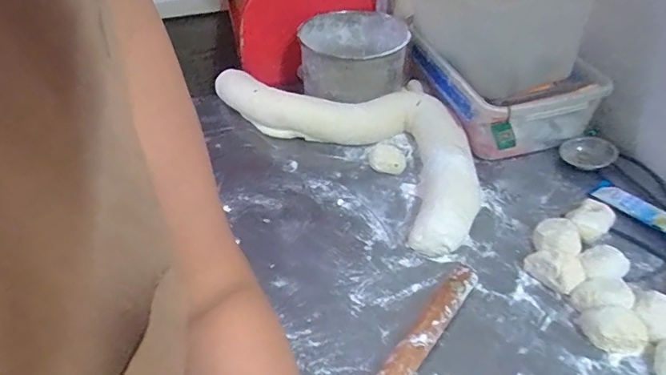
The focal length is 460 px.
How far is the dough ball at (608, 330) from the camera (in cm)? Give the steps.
Opposite edges: (579, 326), (647, 330)
Physical size ≈ 8.2 cm
Apparent size = √((647 - 579)² + (330 - 326)²) = 68 px
Depth = focal length × physical size / apparent size = 460 × 8.2 / 68 = 55.5 cm
